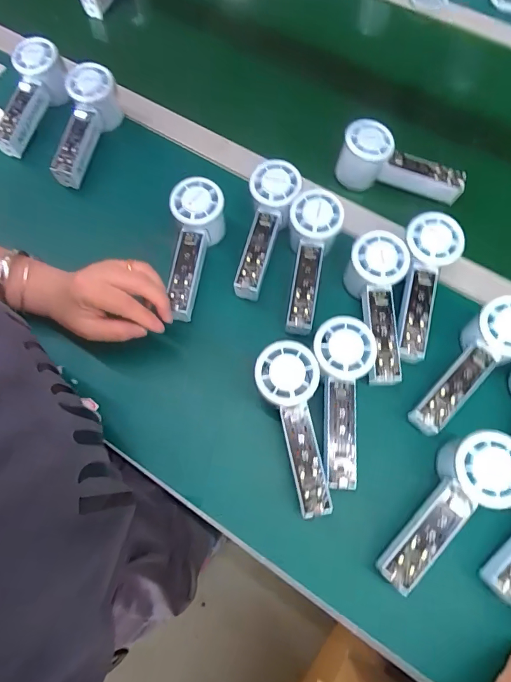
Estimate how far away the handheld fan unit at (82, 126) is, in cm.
51.2
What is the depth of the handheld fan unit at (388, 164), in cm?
50.0
